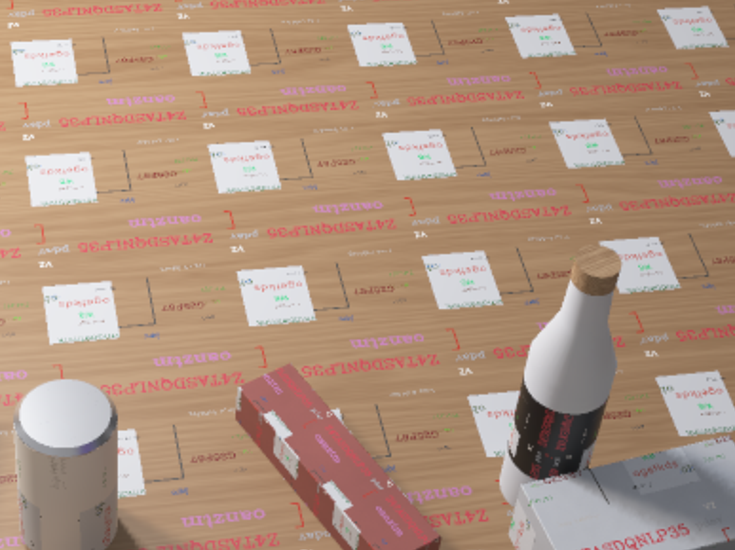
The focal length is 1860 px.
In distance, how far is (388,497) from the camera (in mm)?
1284

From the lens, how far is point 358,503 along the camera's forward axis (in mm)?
1278

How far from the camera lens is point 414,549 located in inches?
49.41

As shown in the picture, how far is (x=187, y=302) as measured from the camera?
4.753 feet

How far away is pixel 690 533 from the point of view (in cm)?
126.1

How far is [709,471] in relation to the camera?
130.2 cm

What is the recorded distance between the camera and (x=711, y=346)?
1.470 metres

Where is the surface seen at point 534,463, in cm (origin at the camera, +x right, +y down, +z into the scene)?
(11.6, 13.2, 129.4)

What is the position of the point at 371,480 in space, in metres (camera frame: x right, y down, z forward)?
(0.003, 0.143, 1.293)

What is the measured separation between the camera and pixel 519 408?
4.213ft

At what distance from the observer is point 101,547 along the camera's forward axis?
1266 millimetres
